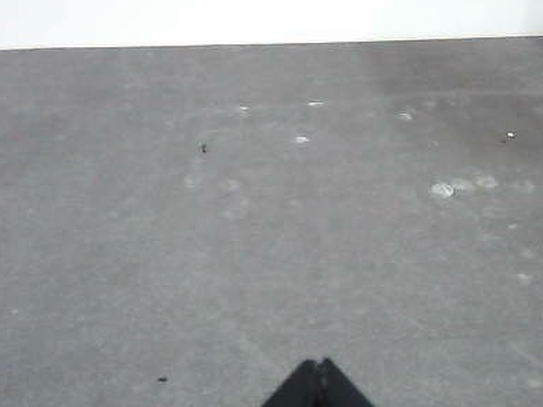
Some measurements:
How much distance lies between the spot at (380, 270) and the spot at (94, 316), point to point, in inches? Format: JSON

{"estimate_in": 6.0}

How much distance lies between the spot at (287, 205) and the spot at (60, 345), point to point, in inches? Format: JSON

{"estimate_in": 6.6}

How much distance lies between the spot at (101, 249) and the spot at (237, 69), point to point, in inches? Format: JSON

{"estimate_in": 12.8}

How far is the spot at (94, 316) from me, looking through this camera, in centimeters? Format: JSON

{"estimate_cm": 32.2}

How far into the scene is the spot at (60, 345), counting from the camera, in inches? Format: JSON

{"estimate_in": 12.0}

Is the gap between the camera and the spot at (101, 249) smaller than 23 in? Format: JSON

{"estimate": true}

